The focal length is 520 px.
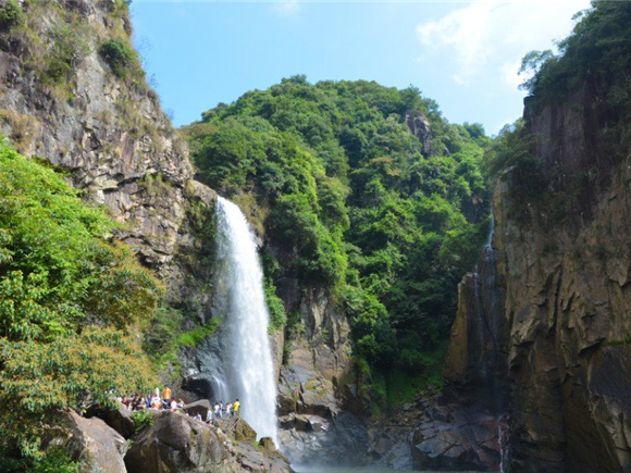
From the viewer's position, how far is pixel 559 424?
20.5 meters

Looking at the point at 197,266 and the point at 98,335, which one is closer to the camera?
the point at 98,335

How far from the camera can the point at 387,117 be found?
5555 centimetres

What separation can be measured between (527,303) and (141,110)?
63.8 ft

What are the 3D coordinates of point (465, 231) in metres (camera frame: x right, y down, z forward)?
(9.44, -0.35, 32.44)

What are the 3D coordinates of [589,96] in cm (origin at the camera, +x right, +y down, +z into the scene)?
(1144, -587, 2131)

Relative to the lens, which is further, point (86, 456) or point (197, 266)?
point (197, 266)

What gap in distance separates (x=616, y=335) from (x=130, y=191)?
64.8 feet

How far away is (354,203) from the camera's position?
1718 inches

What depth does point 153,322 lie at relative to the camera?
21.9 metres

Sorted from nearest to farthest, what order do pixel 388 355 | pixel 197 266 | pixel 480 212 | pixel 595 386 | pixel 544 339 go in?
pixel 595 386 < pixel 544 339 < pixel 197 266 < pixel 388 355 < pixel 480 212

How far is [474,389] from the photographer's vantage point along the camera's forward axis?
88.3 feet

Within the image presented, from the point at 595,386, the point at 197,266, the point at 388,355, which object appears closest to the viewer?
the point at 595,386

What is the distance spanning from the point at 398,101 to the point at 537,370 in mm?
43760

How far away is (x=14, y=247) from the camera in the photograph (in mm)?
11914

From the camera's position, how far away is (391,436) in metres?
27.4

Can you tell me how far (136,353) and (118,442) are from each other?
2126 mm

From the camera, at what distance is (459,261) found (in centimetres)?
3190

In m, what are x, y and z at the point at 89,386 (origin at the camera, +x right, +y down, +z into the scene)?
(-4.47, 2.97, 10.48)

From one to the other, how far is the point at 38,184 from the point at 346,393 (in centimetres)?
1979

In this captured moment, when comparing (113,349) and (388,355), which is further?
(388,355)

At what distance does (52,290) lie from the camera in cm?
1200

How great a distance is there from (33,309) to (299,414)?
1704 cm
